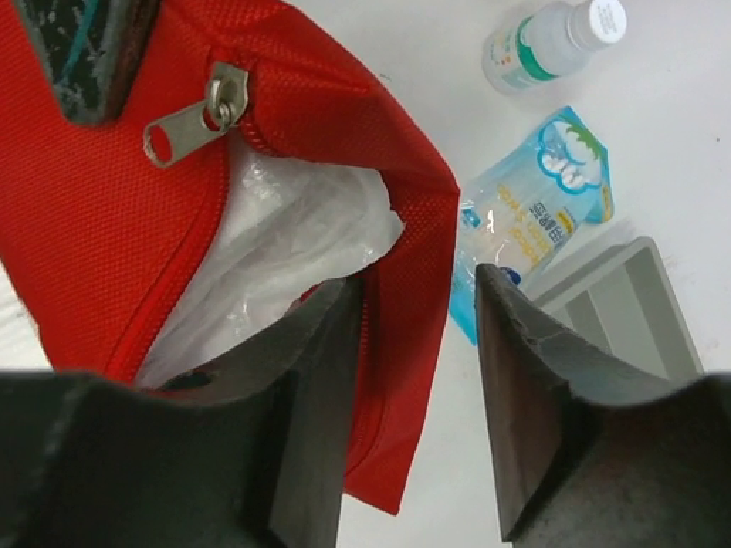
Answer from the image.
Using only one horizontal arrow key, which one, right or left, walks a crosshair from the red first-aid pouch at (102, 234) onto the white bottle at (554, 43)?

Right

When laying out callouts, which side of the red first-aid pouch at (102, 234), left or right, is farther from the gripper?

Left

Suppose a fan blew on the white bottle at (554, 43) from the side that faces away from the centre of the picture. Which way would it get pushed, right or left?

Left

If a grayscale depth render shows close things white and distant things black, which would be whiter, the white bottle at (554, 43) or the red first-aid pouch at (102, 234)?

The red first-aid pouch

